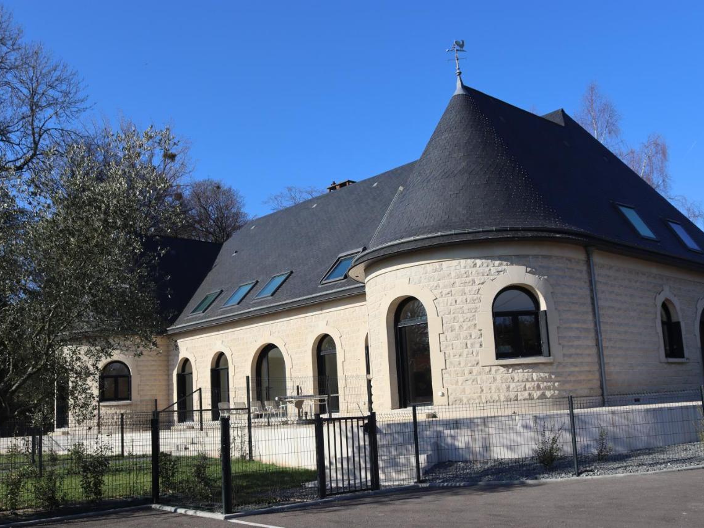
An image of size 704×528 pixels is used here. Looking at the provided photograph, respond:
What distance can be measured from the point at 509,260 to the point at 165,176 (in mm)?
7099

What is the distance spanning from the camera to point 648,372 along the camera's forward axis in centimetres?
1713

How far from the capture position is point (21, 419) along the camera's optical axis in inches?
488

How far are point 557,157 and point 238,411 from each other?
1125 cm

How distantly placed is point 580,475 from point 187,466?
6.21 m

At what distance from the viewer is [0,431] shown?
12009 mm

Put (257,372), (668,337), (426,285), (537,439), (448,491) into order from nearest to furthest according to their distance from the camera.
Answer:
(448,491), (537,439), (426,285), (668,337), (257,372)

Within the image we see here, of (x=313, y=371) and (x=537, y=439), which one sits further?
(x=313, y=371)

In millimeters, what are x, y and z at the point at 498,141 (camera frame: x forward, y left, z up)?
(17821, -3482, 2921)

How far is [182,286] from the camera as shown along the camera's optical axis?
95.1 ft

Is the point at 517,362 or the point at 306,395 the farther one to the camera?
the point at 306,395

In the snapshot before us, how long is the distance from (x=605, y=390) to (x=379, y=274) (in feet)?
17.8

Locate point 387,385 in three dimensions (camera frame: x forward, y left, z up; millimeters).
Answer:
(16461, -776, -2679)

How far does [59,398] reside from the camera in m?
12.4

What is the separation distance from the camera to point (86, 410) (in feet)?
41.3

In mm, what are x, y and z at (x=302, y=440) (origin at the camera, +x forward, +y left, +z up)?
(14957, 986, -3517)

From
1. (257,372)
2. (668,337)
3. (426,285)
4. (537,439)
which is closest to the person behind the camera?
(537,439)

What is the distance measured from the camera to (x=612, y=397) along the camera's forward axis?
15.7 meters

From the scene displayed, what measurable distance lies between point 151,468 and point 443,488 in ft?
15.3

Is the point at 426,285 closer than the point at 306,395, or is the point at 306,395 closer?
the point at 426,285

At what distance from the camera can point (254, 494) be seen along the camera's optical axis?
38.7 feet

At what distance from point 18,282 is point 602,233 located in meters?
12.2

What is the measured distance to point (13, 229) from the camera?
11.2 m
